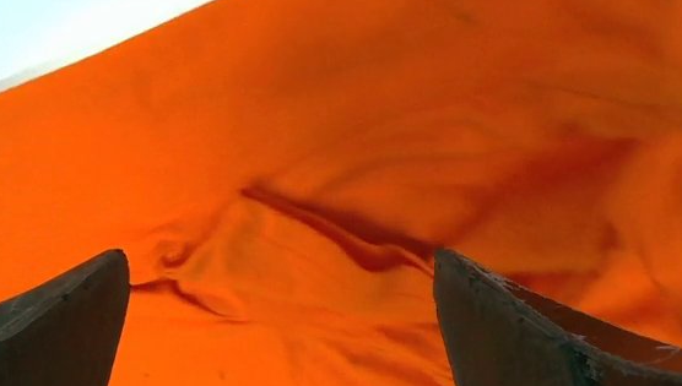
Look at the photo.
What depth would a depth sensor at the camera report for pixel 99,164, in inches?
8.7

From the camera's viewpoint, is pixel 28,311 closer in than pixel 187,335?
Yes

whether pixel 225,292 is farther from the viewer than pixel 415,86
Yes

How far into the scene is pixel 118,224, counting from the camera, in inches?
9.1

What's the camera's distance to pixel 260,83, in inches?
7.6

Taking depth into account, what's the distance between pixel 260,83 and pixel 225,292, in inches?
3.8

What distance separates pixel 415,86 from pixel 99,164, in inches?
5.4

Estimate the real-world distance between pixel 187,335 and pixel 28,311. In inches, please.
6.8

